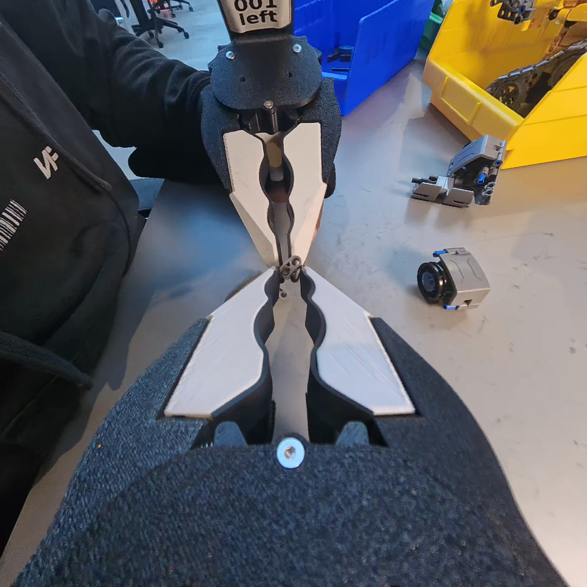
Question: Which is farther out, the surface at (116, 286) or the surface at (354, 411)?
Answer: surface at (116, 286)

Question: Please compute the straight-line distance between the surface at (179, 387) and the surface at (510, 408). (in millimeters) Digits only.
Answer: 195

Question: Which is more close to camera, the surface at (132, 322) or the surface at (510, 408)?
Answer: surface at (510, 408)

